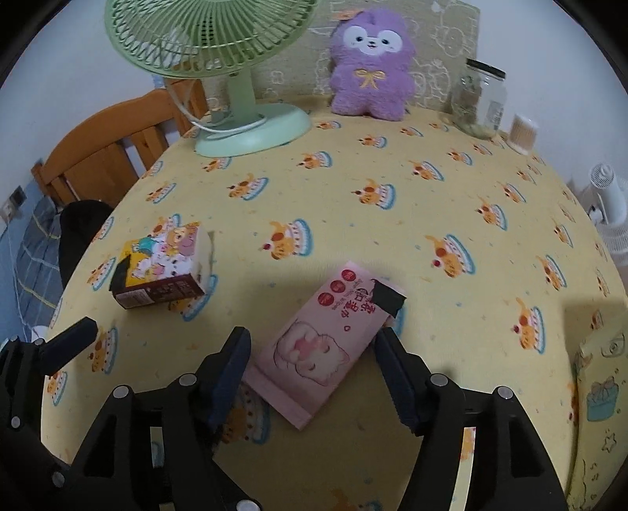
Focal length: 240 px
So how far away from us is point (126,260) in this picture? approximately 5.4 in
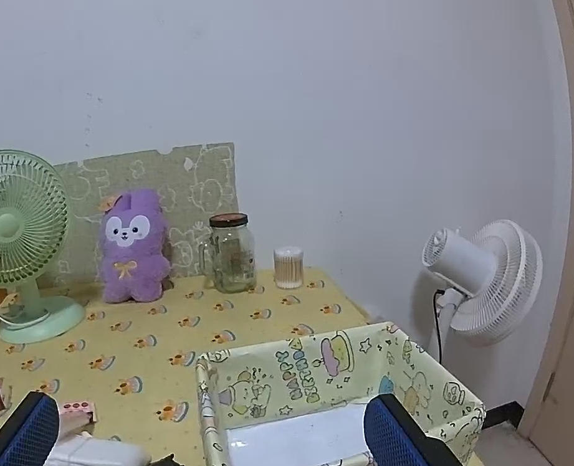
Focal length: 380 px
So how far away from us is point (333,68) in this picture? approximately 31.7 in
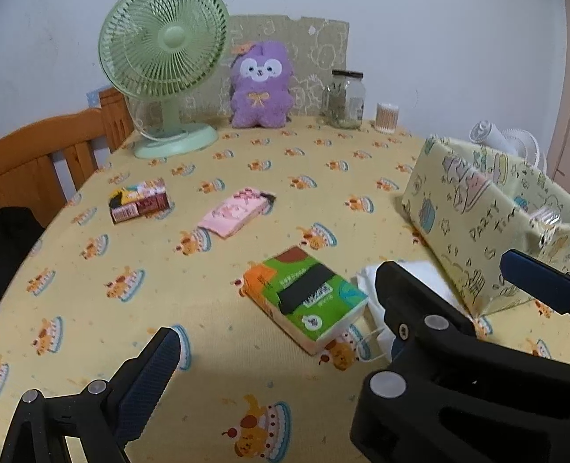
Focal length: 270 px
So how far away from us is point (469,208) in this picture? approximately 7.2 in
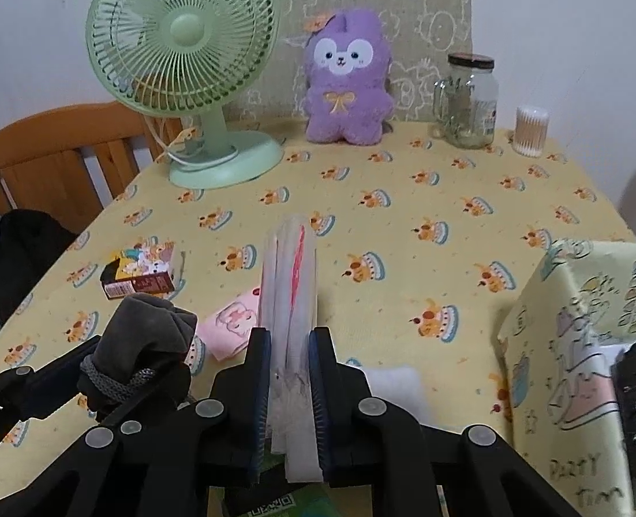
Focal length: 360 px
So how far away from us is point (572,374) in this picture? approximately 4.7 in
